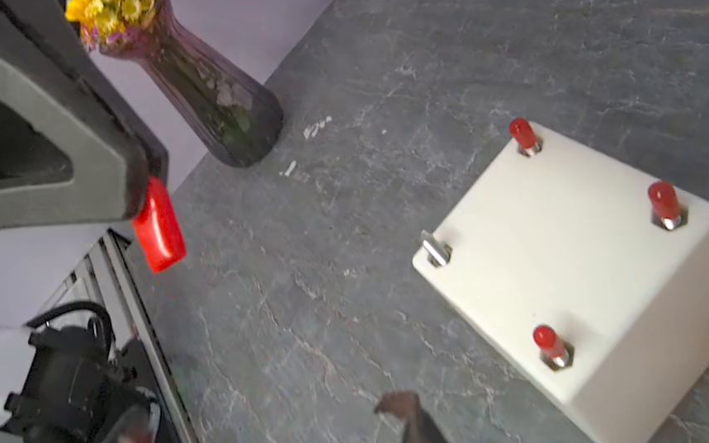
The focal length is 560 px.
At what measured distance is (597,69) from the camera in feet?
1.561

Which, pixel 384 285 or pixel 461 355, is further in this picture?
pixel 384 285

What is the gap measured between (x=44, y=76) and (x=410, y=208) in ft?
1.382

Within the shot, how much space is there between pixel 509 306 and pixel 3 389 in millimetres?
377

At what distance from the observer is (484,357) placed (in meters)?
0.418

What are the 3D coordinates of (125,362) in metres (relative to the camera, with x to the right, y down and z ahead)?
(-0.253, 0.142, 0.604)

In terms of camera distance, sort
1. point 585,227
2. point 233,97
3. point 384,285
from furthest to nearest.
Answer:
point 233,97, point 384,285, point 585,227

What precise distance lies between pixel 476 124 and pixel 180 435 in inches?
14.87

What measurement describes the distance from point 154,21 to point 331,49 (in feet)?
0.779

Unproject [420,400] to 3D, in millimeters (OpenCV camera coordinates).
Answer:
(43, 114, 427)

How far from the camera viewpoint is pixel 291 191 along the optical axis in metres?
0.600

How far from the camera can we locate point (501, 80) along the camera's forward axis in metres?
0.523

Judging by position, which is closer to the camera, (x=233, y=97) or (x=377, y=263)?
(x=377, y=263)

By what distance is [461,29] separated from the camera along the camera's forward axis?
582 mm

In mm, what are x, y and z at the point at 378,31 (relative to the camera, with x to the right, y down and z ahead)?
(27, -214, 653)

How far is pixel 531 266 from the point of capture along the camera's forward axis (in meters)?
0.307

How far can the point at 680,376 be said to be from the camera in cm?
33.3

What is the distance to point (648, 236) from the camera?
28.7 centimetres

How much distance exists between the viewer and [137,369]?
1.940 ft

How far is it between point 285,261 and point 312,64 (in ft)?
0.857

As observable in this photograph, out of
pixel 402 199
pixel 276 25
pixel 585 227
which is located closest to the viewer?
pixel 585 227

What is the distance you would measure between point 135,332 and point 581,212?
1.647 feet

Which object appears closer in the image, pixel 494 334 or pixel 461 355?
pixel 494 334
